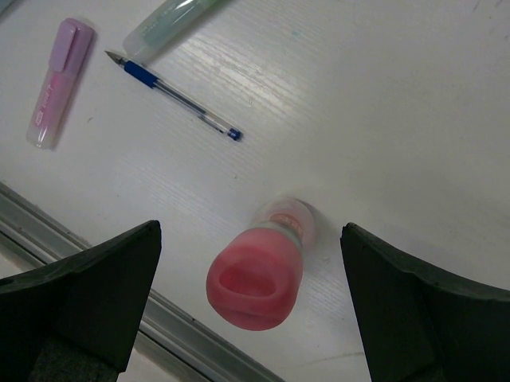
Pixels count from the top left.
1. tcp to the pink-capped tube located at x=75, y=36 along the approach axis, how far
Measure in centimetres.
18.0 cm
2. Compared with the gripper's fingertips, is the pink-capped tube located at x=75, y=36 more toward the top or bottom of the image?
top
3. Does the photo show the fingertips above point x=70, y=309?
yes
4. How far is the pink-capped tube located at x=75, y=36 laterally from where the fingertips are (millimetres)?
left: 150 mm
